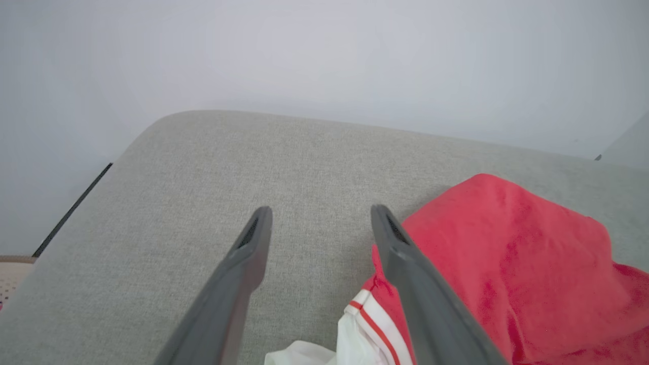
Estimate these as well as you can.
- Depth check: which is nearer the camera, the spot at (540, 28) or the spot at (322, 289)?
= spot at (322, 289)
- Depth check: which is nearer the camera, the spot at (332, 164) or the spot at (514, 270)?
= spot at (514, 270)
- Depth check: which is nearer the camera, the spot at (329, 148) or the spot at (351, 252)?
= spot at (351, 252)
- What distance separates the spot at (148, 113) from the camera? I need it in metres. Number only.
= 0.559
